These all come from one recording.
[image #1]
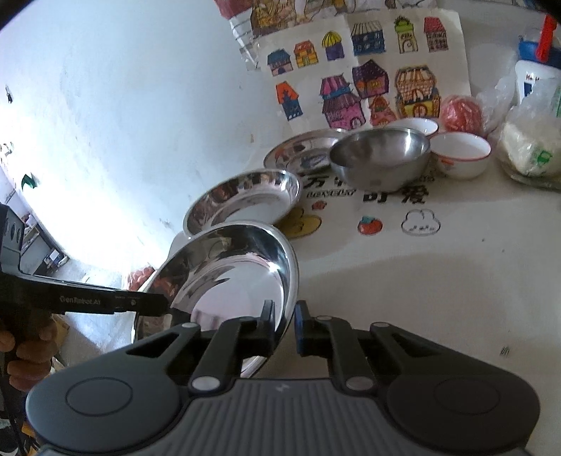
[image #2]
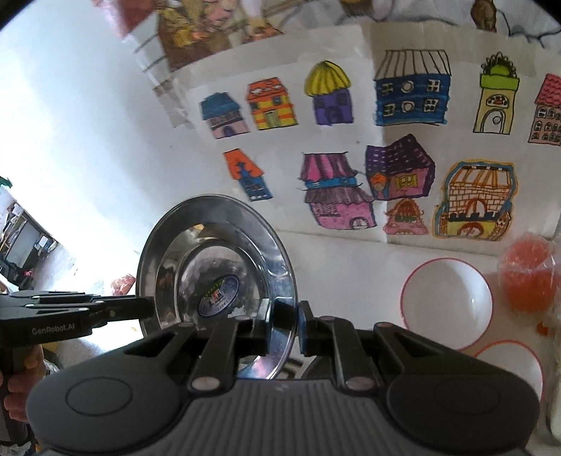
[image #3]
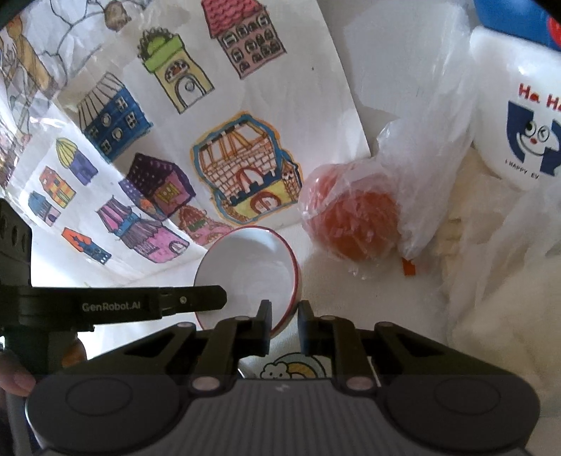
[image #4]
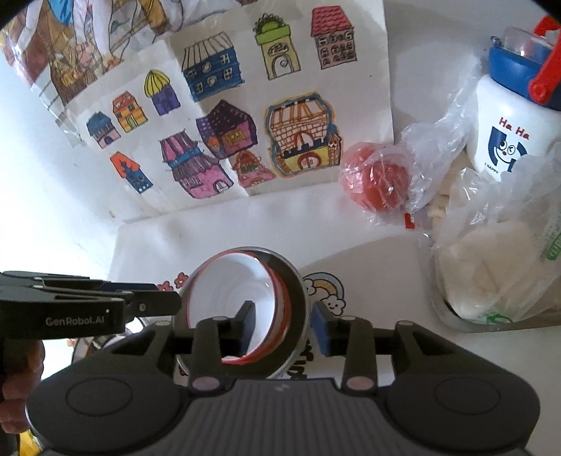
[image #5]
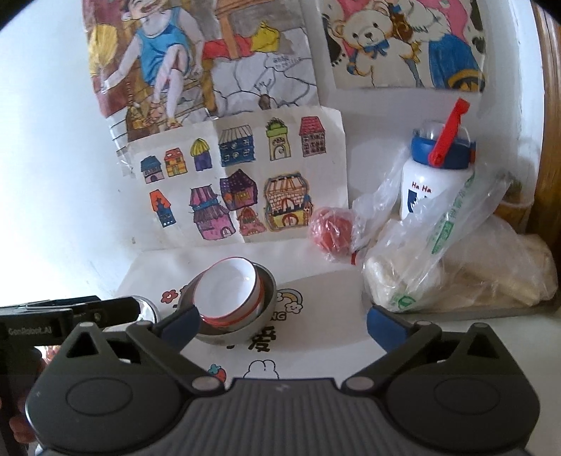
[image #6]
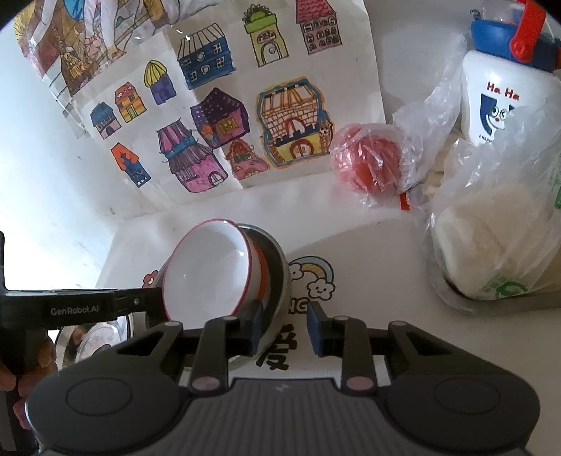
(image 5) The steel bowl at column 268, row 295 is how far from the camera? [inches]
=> 11.6 inches
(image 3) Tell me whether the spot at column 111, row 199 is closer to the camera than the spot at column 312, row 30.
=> No
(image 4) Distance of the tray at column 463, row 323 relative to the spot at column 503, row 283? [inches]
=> 2.3 inches
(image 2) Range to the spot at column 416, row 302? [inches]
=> 8.8 inches
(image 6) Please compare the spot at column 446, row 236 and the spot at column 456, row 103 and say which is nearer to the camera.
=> The spot at column 446, row 236
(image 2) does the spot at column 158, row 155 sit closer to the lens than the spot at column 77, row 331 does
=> No
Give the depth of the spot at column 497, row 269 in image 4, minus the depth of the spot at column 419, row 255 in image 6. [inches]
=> -2.6 inches
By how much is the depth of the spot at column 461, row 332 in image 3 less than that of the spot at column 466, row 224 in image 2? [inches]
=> 4.6 inches
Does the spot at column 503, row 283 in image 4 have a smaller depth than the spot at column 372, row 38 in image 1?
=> Yes
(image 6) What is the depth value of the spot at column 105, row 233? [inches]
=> 18.3 inches
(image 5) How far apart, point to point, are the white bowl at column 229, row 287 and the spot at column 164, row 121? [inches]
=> 11.3 inches
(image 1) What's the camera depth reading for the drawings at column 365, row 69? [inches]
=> 14.5 inches
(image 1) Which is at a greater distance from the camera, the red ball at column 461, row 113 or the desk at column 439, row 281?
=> The red ball
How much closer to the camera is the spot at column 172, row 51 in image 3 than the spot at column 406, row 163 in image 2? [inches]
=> 2.6 inches
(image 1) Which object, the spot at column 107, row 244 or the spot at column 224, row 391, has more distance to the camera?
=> The spot at column 107, row 244
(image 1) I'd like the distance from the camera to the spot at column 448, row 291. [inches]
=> 6.6 inches
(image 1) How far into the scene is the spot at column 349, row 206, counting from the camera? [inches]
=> 11.8 inches
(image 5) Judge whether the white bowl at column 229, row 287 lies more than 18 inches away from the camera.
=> No
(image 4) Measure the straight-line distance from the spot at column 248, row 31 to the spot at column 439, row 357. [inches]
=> 10.0 inches
